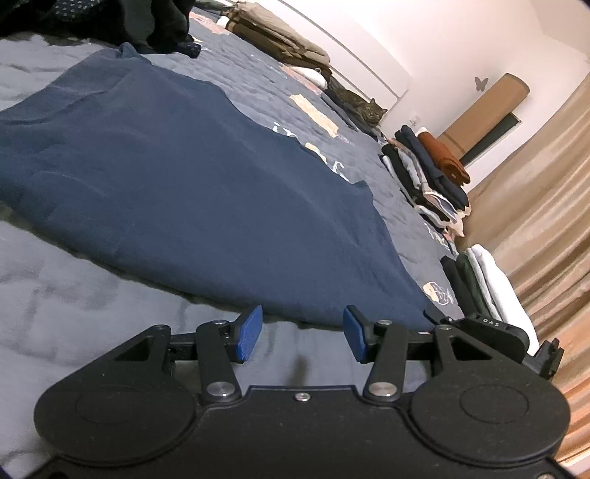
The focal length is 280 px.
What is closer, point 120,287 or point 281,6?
point 120,287

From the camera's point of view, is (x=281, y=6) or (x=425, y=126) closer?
(x=281, y=6)

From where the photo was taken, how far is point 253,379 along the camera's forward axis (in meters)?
0.162

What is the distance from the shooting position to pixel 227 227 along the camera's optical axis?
0.694 feet

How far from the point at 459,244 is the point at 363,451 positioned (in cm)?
195.0

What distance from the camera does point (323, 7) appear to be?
4.003ft

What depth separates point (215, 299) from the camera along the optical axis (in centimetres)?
17.6

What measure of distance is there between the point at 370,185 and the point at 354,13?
57.47 inches

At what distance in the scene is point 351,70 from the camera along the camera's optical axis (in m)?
1.544

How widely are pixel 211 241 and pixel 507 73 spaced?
2.623 m

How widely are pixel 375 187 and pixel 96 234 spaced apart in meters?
0.649

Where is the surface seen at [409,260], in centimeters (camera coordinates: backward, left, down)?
(-52.2, -21.2, 3.5)

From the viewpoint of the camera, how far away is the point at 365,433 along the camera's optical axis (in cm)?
4.7

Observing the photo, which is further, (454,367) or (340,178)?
(340,178)

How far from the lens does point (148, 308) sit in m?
0.145

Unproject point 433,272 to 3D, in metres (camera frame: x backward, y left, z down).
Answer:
(-0.586, -0.301, 0.067)

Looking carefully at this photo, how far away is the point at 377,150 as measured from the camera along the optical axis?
1169 mm

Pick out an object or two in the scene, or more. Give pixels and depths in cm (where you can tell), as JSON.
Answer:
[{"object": "navy garment", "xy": [177, 184], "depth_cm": 19.4}, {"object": "cat", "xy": [353, 103]}, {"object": "grey bedspread", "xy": [74, 294], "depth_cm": 11.4}]
